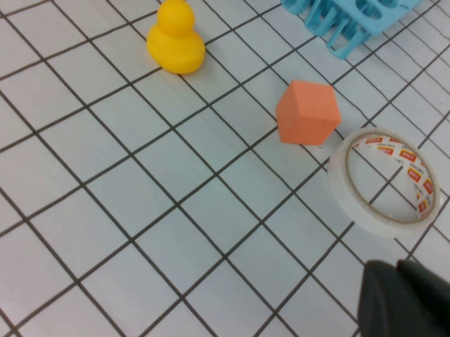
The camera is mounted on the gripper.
If a person has spotted the orange cube near (308,116), is looking leftward in the picture the right advice for finding the yellow duck near (176,45)?
A. yes B. no
Answer: A
A tray lid slides in from the camera's right side. Which is hidden last: the orange cube near (308,116) or the yellow duck near (176,45)?
A. the orange cube B. the yellow duck
Answer: B
If the tape roll near (380,140) and the orange cube near (308,116) were each laid flat in a case, which would need the shorter case, the orange cube near (308,116) or the tape roll near (380,140)?
A. the orange cube B. the tape roll
Answer: A
When grasped by the same hand, would the orange cube near (308,116) stick out less far from the fingers than the tape roll near (380,140)?
A. yes B. no
Answer: A
For the tape roll near (380,140) to be kept by the crop, which half of the frame should be trimmed off, left or right?
A. left B. right
Answer: A
